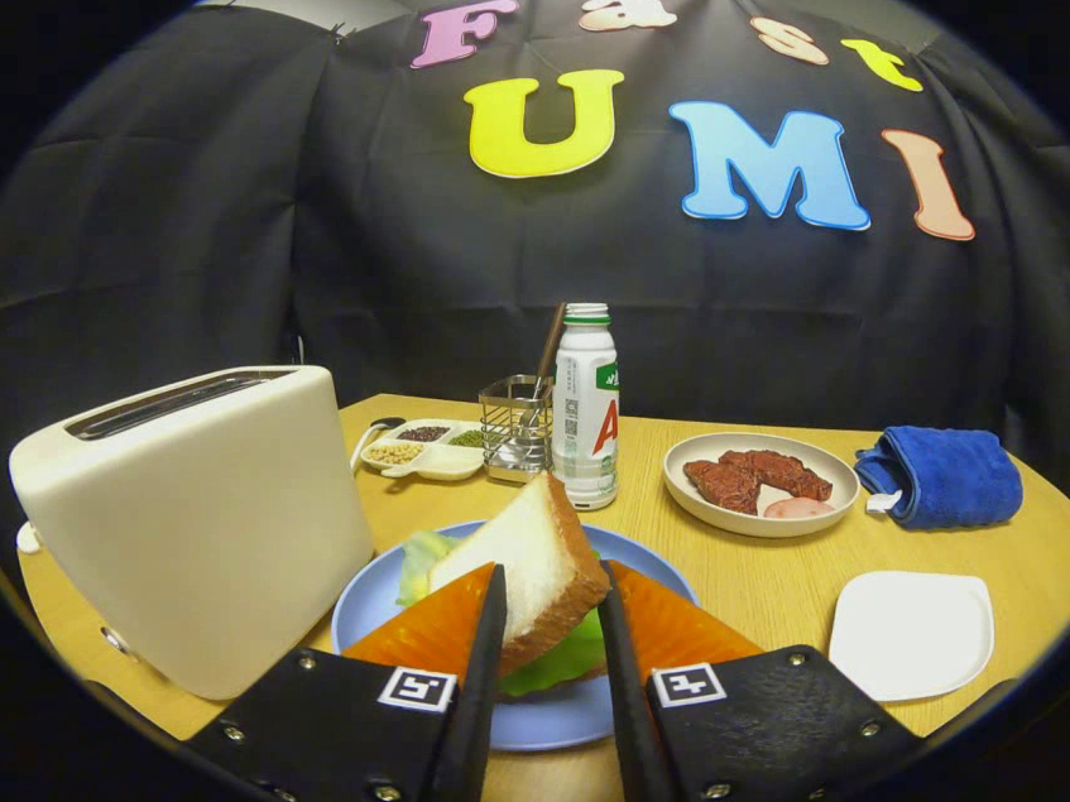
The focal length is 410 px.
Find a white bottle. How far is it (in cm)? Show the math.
Pixel: (585, 360)
Edges: (552, 406), (618, 406)
Span in the image = 618 - 552 = 66 px
Real span ≈ 6.0 cm
Distance from the camera = focal length · real span / span in the image = 410 · 6.0 / 66 = 37.3 cm
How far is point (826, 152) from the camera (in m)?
0.492
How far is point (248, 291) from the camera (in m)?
0.669
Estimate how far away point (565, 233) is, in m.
0.667
